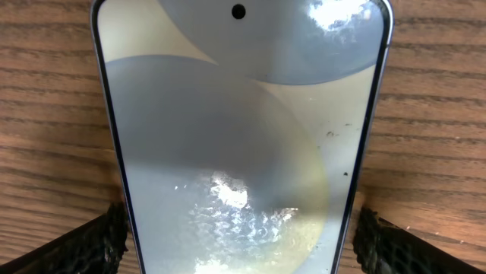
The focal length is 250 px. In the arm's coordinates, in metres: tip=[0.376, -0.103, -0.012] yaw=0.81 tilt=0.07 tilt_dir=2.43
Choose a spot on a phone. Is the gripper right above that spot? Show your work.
Phone: pixel (241, 78)
Spot straight below the gripper: (241, 224)
Offset right in the picture: about 0.000 m
Offset up in the picture: about 0.055 m
Picture right, in the arm's axes = (cos(yaw), sin(yaw)) = (cos(0.81), sin(0.81)) = (0.689, 0.724)
Picture up, in the arm's axes = (-sin(yaw), cos(yaw)) = (-0.724, 0.689)
Move = offset right * picture right + offset up * picture up = 0.000 * (0.689, 0.724) + 0.055 * (-0.724, 0.689) = (-0.040, 0.038) m
Goal = tip + move = (0.376, -0.103) + (-0.040, 0.038) = (0.336, -0.065) m
Length of the move = sqrt((-0.040)^2 + 0.038^2) = 0.055 m
Lined up (within 0.02 m)? 0.055 >= 0.02, so no
